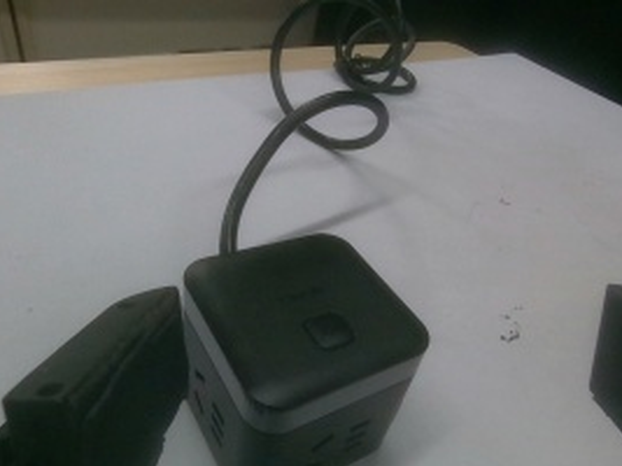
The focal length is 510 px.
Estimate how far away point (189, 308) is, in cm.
15.1
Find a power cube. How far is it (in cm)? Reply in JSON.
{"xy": [301, 362], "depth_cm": 13.4}
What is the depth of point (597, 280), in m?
0.297
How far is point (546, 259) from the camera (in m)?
0.302
